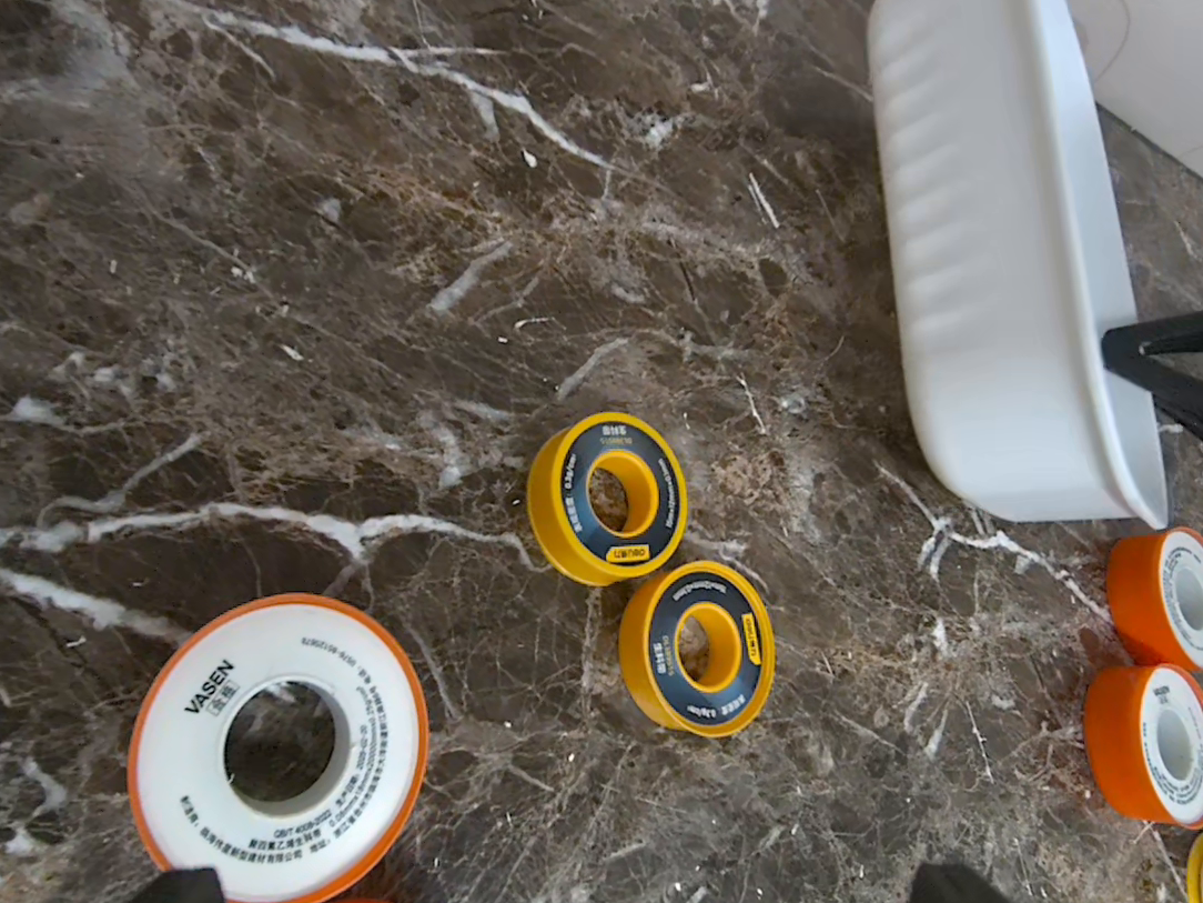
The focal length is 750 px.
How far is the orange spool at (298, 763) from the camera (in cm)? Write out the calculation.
Real size ≈ 7.3 cm
Edges: (157, 676), (404, 828)
Size in pixels = √((404 - 157)² + (828 - 676)²) = 290 px
Distance from the camera = focal length · real size / size in pixels = 750 · 7.3 / 290 = 18.9 cm
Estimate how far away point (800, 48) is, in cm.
38.2
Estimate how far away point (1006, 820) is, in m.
0.331
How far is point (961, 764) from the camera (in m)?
0.325
